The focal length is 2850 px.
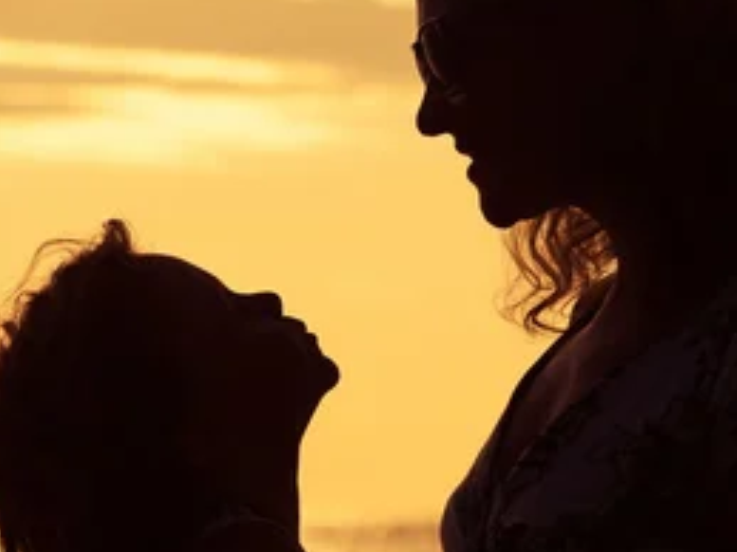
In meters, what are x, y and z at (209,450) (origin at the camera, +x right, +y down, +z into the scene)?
(-0.19, 0.21, 3.39)

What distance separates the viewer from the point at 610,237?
3.49 meters

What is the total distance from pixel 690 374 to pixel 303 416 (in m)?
0.62

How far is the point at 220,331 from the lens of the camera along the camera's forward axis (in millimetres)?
3417

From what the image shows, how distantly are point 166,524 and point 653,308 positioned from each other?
623 mm

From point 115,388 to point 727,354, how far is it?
0.75 meters

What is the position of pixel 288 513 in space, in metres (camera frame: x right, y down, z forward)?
(-0.10, 0.29, 3.49)

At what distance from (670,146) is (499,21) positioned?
0.79 ft

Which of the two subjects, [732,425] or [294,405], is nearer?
[732,425]

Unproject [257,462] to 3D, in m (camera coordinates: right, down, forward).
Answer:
(-0.13, 0.23, 3.44)

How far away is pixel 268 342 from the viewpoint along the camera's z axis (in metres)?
3.43

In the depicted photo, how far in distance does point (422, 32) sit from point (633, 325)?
418 millimetres

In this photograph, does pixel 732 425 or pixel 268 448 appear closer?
pixel 732 425

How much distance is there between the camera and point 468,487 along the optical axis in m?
3.43

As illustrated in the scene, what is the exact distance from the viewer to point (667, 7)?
10.5 ft

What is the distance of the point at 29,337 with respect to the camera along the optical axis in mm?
3394

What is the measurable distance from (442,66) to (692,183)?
32 cm

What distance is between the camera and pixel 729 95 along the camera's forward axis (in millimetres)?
3210

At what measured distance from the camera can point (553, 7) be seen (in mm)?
3231

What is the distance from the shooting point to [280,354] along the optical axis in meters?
3.44

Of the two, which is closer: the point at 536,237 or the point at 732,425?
the point at 732,425
